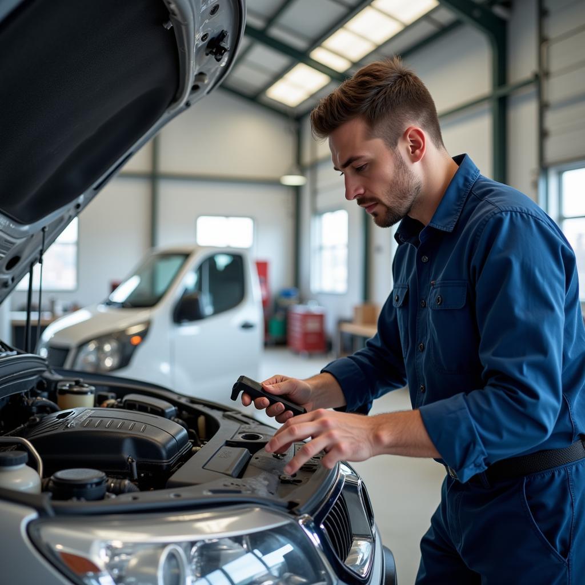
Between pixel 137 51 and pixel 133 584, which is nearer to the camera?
pixel 133 584

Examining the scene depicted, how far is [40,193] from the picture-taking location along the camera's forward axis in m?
1.73

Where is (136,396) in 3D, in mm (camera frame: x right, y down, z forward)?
(-512, 341, 1907)

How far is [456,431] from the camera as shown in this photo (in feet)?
3.41

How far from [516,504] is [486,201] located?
0.65 m

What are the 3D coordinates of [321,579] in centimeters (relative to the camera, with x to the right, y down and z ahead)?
(5, 53, 106)

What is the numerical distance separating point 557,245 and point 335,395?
0.74 meters

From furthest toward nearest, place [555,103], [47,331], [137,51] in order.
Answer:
[555,103], [47,331], [137,51]

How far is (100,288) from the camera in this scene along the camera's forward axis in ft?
34.5

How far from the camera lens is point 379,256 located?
8828 millimetres

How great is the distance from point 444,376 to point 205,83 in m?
1.19

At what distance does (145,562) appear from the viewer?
0.92 m

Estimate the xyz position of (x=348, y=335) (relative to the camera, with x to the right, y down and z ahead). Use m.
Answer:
(0.90, 0.69, 9.34)

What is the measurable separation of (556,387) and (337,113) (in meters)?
0.75

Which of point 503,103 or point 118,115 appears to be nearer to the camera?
point 118,115

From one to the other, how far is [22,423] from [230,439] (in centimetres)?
64

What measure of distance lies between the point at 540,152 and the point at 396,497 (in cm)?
387

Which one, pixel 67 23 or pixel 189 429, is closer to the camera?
pixel 67 23

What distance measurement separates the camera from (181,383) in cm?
403

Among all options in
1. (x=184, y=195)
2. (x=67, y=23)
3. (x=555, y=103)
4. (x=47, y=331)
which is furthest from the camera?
(x=184, y=195)

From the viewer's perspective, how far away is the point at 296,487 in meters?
1.26

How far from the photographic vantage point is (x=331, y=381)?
1628 mm

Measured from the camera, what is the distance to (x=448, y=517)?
142 cm
